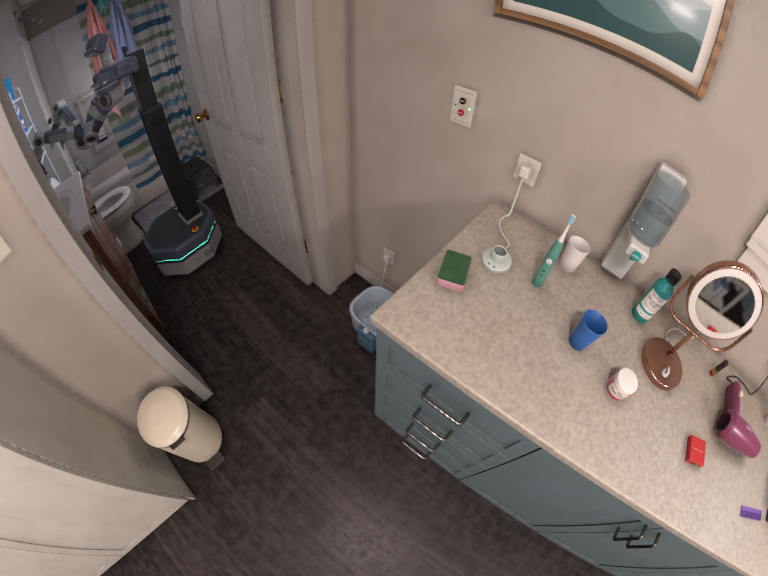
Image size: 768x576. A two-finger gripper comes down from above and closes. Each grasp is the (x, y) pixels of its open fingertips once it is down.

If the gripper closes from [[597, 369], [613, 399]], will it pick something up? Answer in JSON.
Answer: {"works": false, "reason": "slips"}

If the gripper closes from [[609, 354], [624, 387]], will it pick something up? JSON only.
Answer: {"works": false, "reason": "finger_hits_object"}

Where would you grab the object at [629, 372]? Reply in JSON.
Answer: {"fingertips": [[611, 371], [628, 400]]}

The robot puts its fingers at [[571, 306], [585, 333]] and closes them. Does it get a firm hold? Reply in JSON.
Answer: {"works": false, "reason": "slips"}

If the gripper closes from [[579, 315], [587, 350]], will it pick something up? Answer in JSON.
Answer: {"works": true}

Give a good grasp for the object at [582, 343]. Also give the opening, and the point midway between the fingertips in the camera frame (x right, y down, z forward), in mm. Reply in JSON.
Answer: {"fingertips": [[569, 325], [600, 345]], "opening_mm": 89, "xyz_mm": [434, 103, 602]}

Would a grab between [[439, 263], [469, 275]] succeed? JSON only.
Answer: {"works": true}

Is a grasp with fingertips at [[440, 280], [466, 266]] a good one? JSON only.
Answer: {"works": false, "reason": "too_narrow"}

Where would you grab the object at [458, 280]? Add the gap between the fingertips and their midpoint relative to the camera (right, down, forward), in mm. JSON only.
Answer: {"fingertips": [[436, 267], [470, 278]], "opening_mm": 84, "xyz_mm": [166, -35, 759]}

